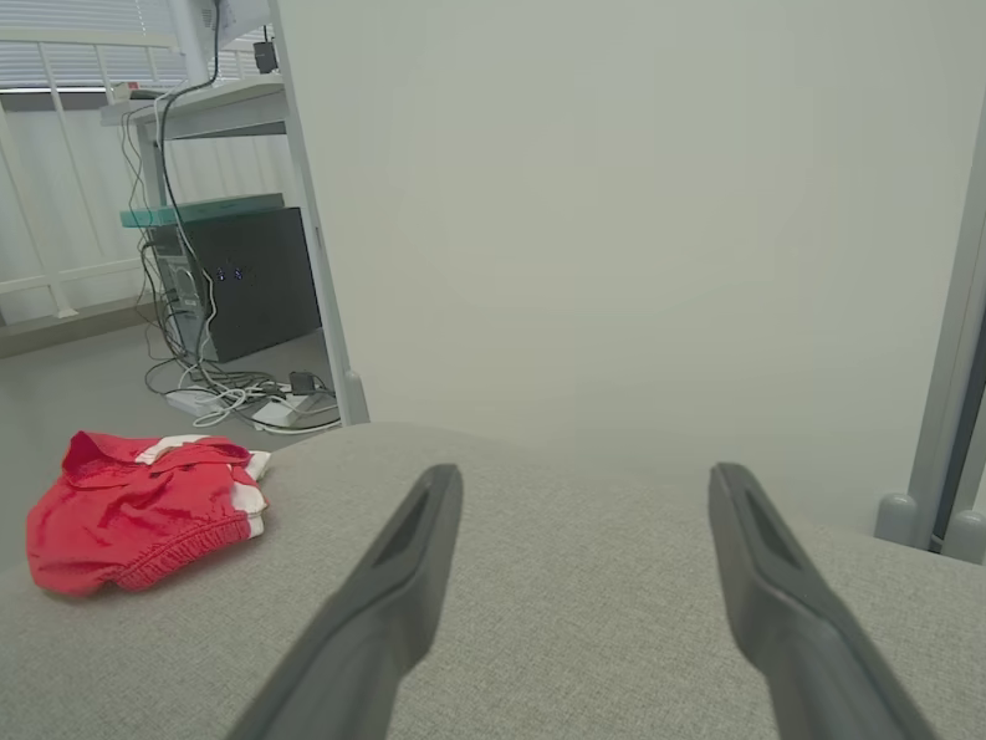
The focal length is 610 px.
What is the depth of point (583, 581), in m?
0.37
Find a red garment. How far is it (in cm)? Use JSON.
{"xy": [139, 513], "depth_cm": 41.7}
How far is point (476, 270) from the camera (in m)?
0.93
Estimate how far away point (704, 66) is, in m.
0.65
